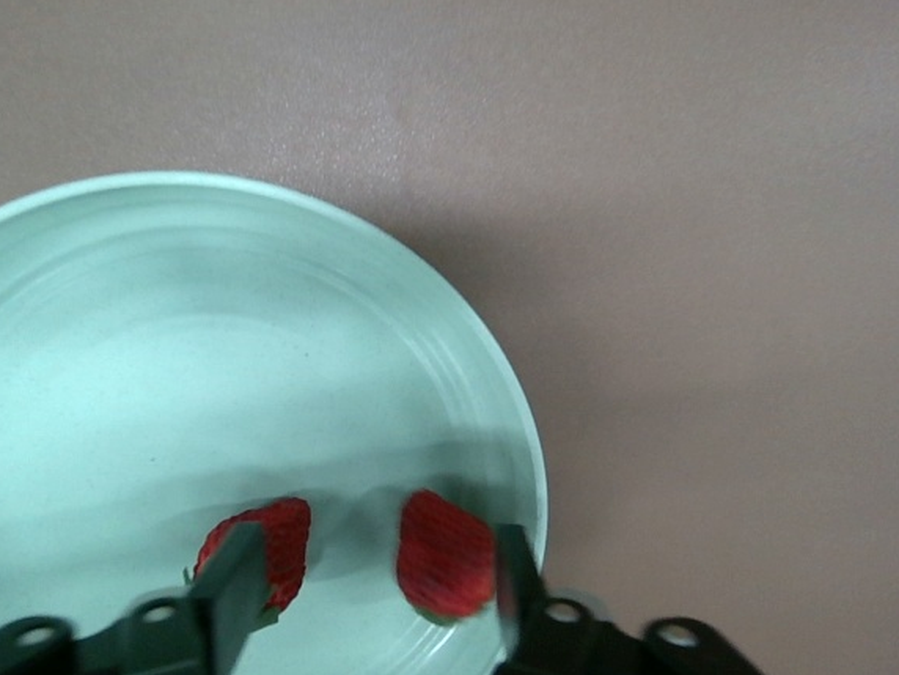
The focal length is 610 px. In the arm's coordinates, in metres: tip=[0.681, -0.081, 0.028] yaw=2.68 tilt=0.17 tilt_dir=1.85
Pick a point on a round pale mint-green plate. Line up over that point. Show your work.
Round pale mint-green plate: at (151, 354)
Going straight down, the gripper lands at: (373, 497)
Gap right in the picture ≈ -0.062 m
Gap up in the picture ≈ 0.051 m
Picture right, in the arm's axes = (cos(yaw), sin(yaw)) = (cos(2.68), sin(2.68)) = (-0.895, 0.445)
Picture up, in the arm's axes = (-sin(yaw), cos(yaw)) = (-0.445, -0.895)
Move = gap right × picture right + gap up × picture up = -0.062 × (-0.895, 0.445) + 0.051 × (-0.445, -0.895) = (0.033, -0.073) m
New position = tip + move = (0.681, -0.081) + (0.033, -0.073) = (0.714, -0.154) m
Length of the move = √(0.033² + (-0.073)²) = 0.080 m
Already lined up (within 0.02 m)? 0.080 ≥ 0.02, so no
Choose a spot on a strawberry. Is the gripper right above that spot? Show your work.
Strawberry: at (445, 546)
Going straight down, the gripper lands at: (373, 497)
Gap right in the picture ≈ 0.020 m
Gap up in the picture ≈ -0.005 m
Picture right, in the arm's axes = (cos(yaw), sin(yaw)) = (cos(2.68), sin(2.68)) = (-0.895, 0.445)
Picture up, in the arm's axes = (-sin(yaw), cos(yaw)) = (-0.445, -0.895)
Move = gap right × picture right + gap up × picture up = 0.020 × (-0.895, 0.445) + (-0.005) × (-0.445, -0.895) = (-0.016, 0.013) m
New position = tip + move = (0.681, -0.081) + (-0.016, 0.013) = (0.665, -0.068) m
Length of the move = √((-0.016)² + 0.013²) = 0.021 m
Lined up (within 0.02 m)? 0.021 ≥ 0.02, so no
